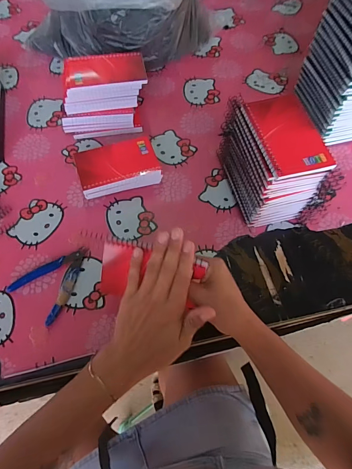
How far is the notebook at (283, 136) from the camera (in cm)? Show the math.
Opposite edges: (267, 99), (307, 174)
True size parallel to the image plane ≈ 11.2 cm
Size in pixels = √((307 − 267)² + (174 − 99)²) = 85 px
Focal length ≈ 320 px
Depth = focal length × true size / size in pixels = 320 × 11.2 / 85 = 42.2 cm
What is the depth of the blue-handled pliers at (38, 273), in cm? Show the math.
Opposite edges: (6, 291), (86, 250)
True size parallel to the image plane ≈ 13.3 cm
Size in pixels = √((86 − 6)² + (291 − 250)²) = 90 px
Depth = focal length × true size / size in pixels = 320 × 13.3 / 90 = 47.3 cm
